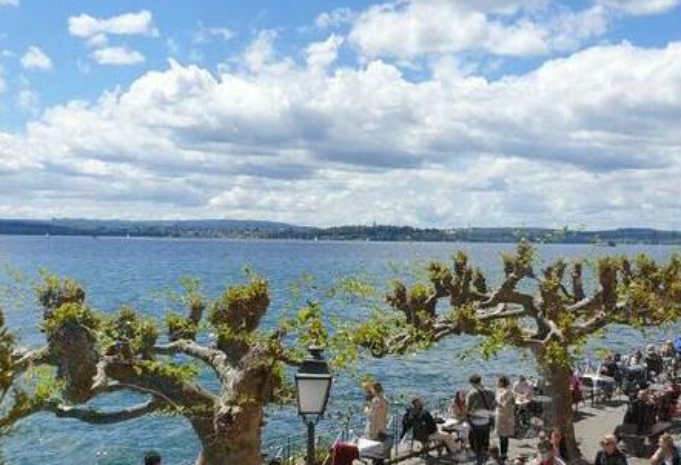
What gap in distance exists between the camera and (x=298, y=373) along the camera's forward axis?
8.27m

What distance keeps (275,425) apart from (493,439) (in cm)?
1202

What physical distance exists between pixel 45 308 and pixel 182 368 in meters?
2.64

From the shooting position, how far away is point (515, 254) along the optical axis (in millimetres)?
19996

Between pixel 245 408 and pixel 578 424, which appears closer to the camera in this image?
pixel 245 408

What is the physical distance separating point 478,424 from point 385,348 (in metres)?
3.19

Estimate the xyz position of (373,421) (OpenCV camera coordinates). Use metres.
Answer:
(0.75, 4.15, 17.28)

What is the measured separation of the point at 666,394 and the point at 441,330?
301 inches

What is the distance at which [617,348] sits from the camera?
5076 cm

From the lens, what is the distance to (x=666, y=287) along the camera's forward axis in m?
21.1

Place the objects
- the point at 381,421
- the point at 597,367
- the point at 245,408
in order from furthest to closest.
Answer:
the point at 597,367
the point at 381,421
the point at 245,408

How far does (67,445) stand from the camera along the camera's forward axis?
29.3m

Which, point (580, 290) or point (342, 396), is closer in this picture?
point (580, 290)

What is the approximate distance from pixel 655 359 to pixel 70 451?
70.6 feet

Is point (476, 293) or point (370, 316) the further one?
point (476, 293)

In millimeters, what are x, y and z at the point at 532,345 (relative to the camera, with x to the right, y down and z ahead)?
(4137, 2439, 16708)

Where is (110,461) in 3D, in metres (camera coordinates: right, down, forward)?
(-7.61, 7.64, 26.88)

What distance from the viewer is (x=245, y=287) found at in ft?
35.0

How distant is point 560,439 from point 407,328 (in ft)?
12.4

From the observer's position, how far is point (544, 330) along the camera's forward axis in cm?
1752

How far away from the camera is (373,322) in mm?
15311

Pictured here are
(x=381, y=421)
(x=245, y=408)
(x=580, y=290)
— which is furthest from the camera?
(x=580, y=290)

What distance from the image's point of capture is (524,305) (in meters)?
18.1
